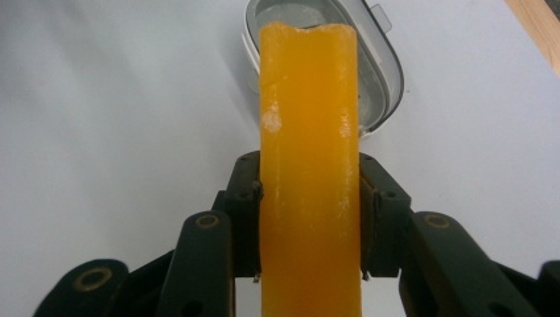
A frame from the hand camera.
From where the camera stands, is the spot at pixel x=351, y=267 or the container located at x=388, y=73 closer?
Answer: the spot at pixel x=351, y=267
What's the distance to the orange block located at x=308, y=178 from the camera position in inches? Roughly is fine.
Answer: about 3 inches
Report the depth value at the spot at pixel x=521, y=156. (Unit: inches) Roughly is fine.
Answer: about 9 inches
Which sits closer to the camera, the spot at pixel x=420, y=21 or the spot at pixel x=152, y=285, in this frame?
Answer: the spot at pixel x=152, y=285
What's the distance from my viewpoint to the spot at pixel x=404, y=227 in inches? Roughly is fine.
Answer: about 3 inches
I need to know which of the spot at pixel x=247, y=226 and the spot at pixel x=93, y=168 is farther from the camera.
Answer: the spot at pixel x=93, y=168
